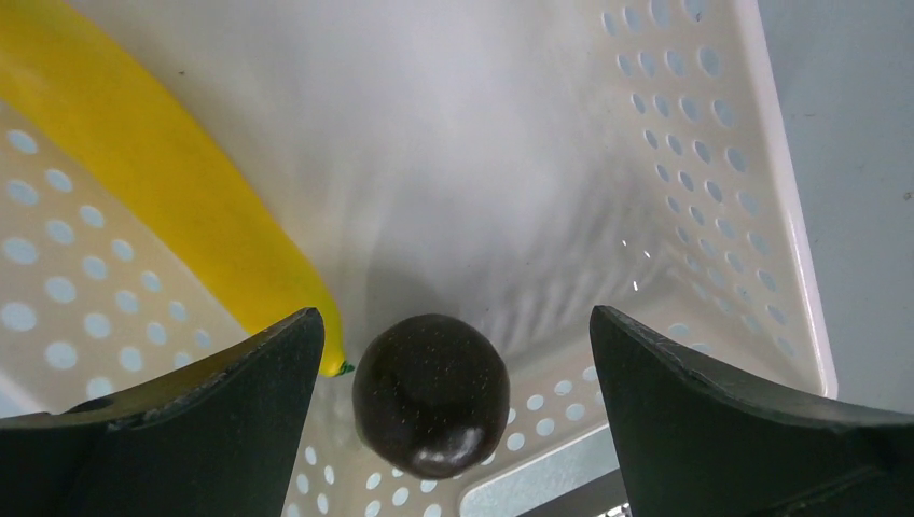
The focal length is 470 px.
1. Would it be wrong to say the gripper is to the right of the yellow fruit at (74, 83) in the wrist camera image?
No
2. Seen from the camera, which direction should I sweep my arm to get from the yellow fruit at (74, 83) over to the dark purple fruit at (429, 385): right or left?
Right
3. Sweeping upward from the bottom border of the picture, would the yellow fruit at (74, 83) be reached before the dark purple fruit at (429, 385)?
No
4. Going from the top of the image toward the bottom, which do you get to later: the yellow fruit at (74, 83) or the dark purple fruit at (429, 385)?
The dark purple fruit
